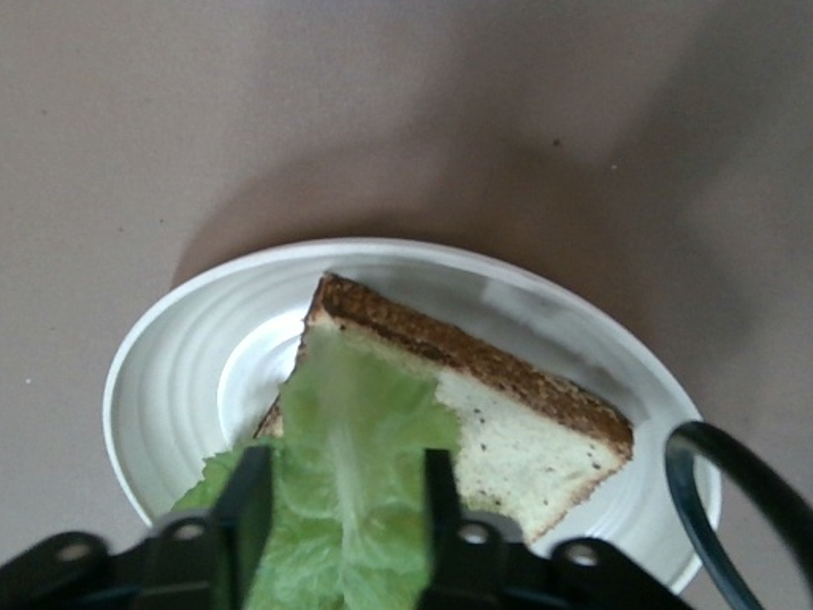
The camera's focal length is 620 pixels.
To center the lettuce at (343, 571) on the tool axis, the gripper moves 4 mm to the left and 37 mm down.
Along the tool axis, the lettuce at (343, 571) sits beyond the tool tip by 18 mm.
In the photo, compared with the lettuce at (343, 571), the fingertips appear higher.
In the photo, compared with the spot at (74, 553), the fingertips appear higher.
